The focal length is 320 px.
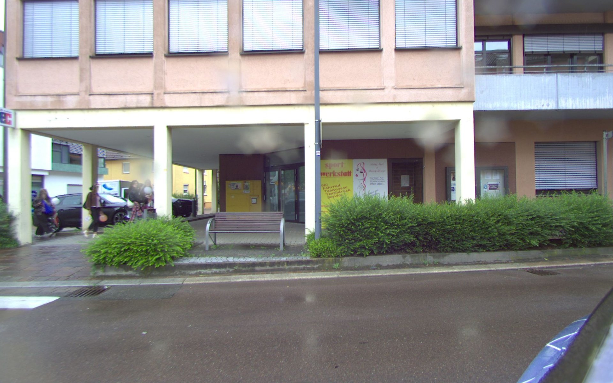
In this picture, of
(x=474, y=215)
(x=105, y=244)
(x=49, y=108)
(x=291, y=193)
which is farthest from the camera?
(x=291, y=193)

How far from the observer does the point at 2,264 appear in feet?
26.5

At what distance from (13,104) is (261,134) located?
661 cm

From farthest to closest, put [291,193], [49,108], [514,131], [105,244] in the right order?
[291,193] > [514,131] > [49,108] > [105,244]

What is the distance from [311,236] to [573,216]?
5928 millimetres

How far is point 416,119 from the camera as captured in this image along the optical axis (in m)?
8.26

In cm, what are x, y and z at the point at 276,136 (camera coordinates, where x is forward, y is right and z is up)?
(1049, -87, 163)

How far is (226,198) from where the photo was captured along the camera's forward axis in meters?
14.2

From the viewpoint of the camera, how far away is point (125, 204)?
898 cm

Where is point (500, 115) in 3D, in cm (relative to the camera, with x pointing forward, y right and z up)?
(1019, 636, 225)

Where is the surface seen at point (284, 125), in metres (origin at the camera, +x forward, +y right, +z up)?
(8.91, -0.51, 1.67)

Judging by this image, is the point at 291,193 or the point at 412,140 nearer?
the point at 412,140

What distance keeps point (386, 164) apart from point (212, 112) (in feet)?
19.5

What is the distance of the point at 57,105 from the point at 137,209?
331 centimetres

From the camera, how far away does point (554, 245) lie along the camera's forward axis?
751cm

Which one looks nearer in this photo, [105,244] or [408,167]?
[105,244]

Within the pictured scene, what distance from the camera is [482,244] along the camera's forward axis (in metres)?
7.09

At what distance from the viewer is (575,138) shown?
1053cm

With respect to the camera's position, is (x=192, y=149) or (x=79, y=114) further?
(x=192, y=149)

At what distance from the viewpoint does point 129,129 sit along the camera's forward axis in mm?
9016

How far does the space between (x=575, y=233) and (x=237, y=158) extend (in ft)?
38.6

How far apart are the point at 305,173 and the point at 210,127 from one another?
3096 millimetres

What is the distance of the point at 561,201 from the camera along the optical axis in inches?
281
